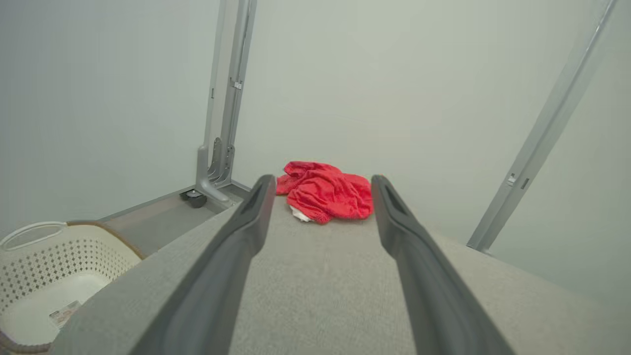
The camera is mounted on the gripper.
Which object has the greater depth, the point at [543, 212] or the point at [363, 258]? point at [543, 212]
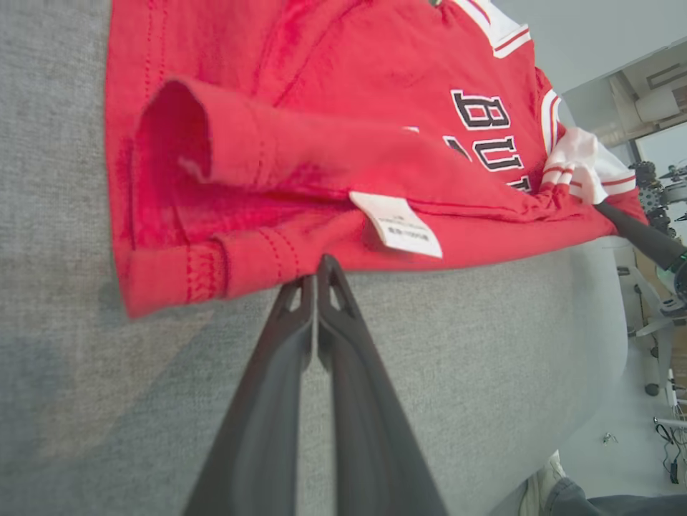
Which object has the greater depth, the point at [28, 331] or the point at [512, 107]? point at [512, 107]
